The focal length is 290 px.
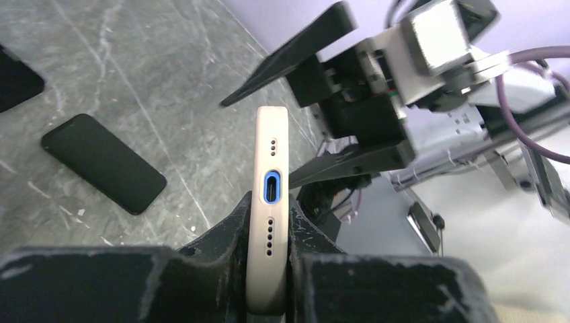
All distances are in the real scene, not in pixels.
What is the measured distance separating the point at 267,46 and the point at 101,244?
66.2cm

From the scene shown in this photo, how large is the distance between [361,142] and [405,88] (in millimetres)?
60

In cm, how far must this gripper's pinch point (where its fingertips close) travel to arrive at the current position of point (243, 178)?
38.8

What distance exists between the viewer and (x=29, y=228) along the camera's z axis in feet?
1.009

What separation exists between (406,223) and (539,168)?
350 millimetres

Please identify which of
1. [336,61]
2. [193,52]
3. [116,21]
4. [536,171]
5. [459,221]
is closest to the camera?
[336,61]

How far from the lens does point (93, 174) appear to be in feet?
1.194

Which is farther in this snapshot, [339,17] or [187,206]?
[187,206]

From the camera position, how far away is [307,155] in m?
0.690

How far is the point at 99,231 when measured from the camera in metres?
0.348

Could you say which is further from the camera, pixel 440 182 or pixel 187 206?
pixel 440 182

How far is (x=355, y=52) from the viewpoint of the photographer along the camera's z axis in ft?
0.759

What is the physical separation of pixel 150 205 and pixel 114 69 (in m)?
0.228

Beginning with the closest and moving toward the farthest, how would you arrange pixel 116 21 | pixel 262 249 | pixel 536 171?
pixel 262 249 → pixel 116 21 → pixel 536 171

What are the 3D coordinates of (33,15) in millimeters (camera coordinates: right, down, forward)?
(-356, -209, 408)

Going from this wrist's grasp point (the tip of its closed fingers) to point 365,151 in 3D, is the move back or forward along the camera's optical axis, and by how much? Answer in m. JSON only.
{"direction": "forward", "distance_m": 0.092}

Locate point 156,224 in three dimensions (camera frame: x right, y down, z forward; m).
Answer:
(-0.175, 0.083, 0.395)

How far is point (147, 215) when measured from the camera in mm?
392

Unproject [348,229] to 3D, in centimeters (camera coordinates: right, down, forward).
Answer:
(14.7, 15.2, 66.6)

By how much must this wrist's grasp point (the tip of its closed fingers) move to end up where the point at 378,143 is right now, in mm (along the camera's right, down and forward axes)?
(86, -34, 97)

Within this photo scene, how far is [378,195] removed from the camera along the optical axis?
0.827m

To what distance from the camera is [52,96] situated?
1.240ft

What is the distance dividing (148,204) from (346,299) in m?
0.412

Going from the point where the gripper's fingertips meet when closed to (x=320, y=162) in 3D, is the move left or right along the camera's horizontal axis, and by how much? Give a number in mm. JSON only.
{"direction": "right", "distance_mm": 39}

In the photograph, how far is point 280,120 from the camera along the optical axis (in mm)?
104

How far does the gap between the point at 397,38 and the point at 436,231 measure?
35.69 inches

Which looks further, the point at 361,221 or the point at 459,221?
the point at 459,221
